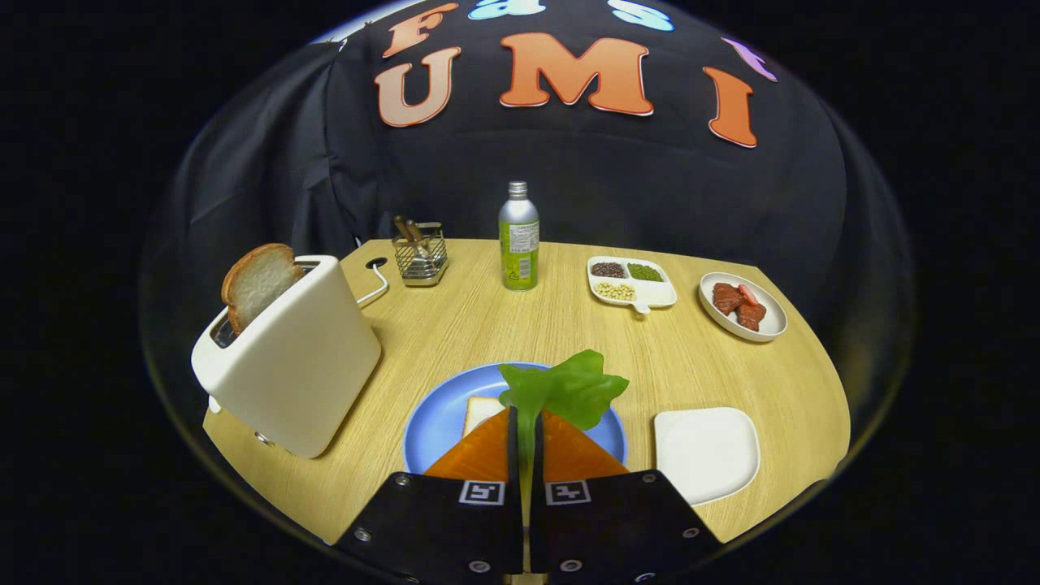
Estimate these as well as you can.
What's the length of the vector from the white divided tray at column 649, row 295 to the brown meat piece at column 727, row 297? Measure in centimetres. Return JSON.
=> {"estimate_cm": 16.7}
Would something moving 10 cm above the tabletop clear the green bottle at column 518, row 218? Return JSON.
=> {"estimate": false}
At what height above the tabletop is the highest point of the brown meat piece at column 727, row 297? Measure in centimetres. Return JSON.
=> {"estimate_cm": 4.4}
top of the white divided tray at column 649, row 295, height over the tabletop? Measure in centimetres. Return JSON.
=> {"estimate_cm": 2.3}
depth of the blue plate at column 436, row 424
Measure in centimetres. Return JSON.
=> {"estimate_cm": 22.3}
